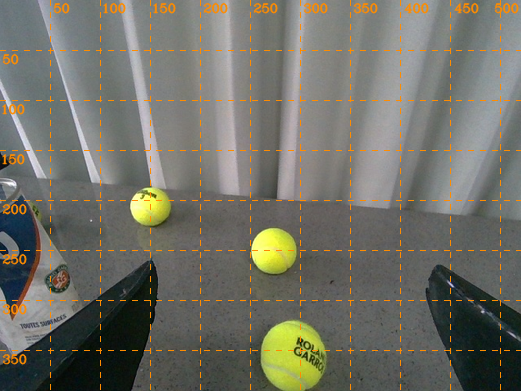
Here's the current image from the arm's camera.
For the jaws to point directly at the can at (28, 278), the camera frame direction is down.
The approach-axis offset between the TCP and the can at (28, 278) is 0.108 m.
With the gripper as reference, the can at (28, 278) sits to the left.
